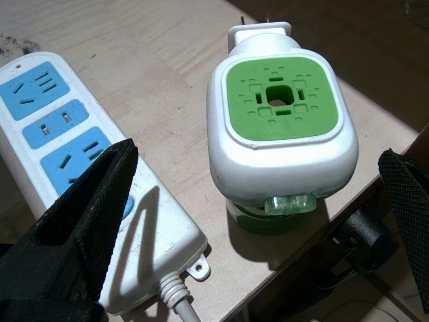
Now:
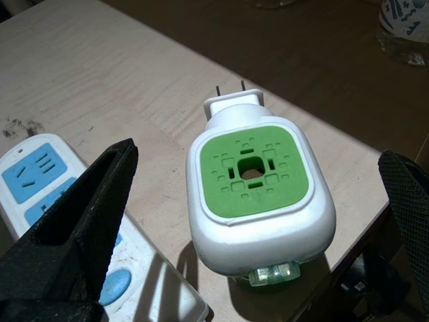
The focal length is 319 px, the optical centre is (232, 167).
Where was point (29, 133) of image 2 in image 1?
[25, 52]
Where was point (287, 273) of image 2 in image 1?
[303, 205]
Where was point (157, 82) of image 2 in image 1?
[167, 16]
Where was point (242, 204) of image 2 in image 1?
[268, 129]
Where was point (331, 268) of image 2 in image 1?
[330, 219]
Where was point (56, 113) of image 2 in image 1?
[55, 35]
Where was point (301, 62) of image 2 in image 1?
[321, 15]
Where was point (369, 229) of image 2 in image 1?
[370, 186]
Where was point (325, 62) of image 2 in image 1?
[345, 18]
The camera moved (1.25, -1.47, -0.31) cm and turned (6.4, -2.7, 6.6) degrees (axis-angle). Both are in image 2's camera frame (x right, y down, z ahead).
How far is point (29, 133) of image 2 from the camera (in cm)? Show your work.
Match in image 1: (25, 52)
Lens distortion: small
With the camera's turn undone = (25, 52) rotated by (-6.4, 2.7, -6.6) degrees = (42, 115)
Shift in y = 115 − 133 = -18 px
Pixels from centre = 115 − 167 = -52 px
Depth = (focal length × move down − pixels from centre × move ahead) / shift = (319 × (-1.47) − (-52) × (-0.31)) / (-18) = (-468.93 − 16.12) / (-18) = -485.05 / (-18) = 26.9 cm
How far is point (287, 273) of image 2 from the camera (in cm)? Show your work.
Match in image 1: (303, 205)
Lens distortion: small
With the camera's turn undone = (303, 205) rotated by (-6.4, 2.7, -6.6) degrees = (327, 233)
Shift in x = 327 − 287 = 40 px
Pixels from centre = 327 − 232 = 95 px
Depth = (focal length × move right − pixels from centre × move ahead) / shift = (319 × 1.25 − 95 × (-0.31)) / 40 = (398.75 − (-29.45)) / 40 = 428.2 / 40 = 10.7 cm
